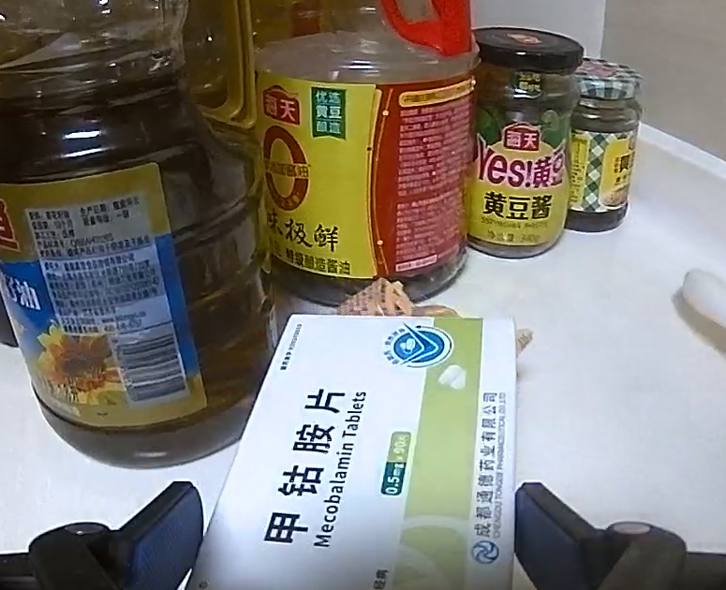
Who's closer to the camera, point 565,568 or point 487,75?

point 565,568

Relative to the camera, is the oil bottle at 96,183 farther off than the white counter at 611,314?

no

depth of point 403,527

0.137 m

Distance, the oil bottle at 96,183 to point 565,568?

0.166 m

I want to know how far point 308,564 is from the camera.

0.132 m

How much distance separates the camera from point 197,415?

0.258 m

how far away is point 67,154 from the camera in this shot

0.197 m

